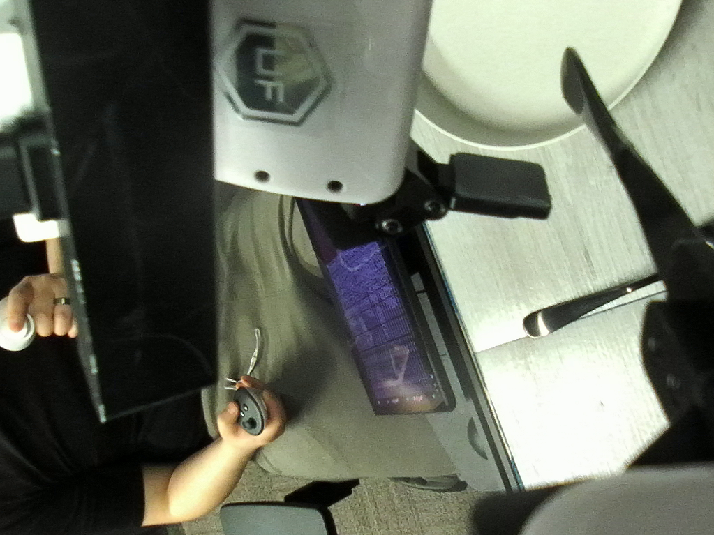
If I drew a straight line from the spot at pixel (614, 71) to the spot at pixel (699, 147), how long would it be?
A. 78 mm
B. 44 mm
A
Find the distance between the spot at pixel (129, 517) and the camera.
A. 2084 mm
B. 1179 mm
B
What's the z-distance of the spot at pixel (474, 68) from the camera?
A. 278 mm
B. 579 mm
B
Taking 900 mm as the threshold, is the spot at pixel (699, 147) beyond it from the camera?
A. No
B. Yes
A
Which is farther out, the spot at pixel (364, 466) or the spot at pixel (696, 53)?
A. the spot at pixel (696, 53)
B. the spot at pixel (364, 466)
B
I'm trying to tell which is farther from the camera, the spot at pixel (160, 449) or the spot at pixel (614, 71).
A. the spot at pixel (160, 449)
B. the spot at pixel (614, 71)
A
